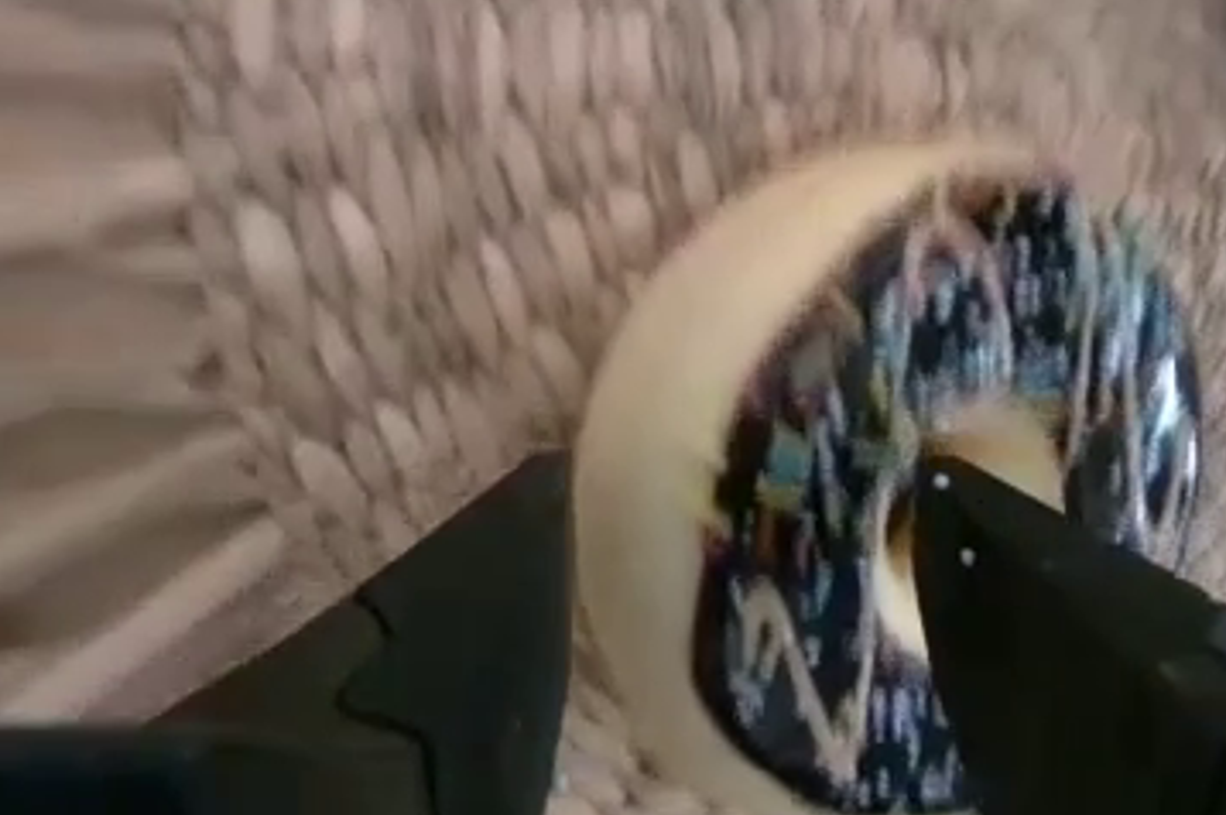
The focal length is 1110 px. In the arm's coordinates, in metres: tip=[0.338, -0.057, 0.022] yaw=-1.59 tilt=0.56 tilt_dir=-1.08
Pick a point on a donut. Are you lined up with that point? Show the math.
Donut: at (905, 309)
Where the gripper would land: (730, 525)
Offset right in the picture ≈ 0.019 m
Offset up in the picture ≈ 0.021 m
Picture right, in the arm's axes = (cos(yaw), sin(yaw)) = (cos(-1.59), sin(-1.59)) = (-0.019, -1.000)
Picture up, in the arm's axes = (-sin(yaw), cos(yaw)) = (1.000, -0.019)
Move = offset right × picture right + offset up × picture up = 0.019 × (-0.019, -1.000) + 0.021 × (1.000, -0.019) = (0.021, -0.019) m
Goal = tip + move = (0.338, -0.057) + (0.021, -0.019) = (0.359, -0.076) m
Distance to move = √(0.021² + (-0.019)²) = 0.028 m
Lined up (within 0.02 m)? 0.028 ≥ 0.02, so no
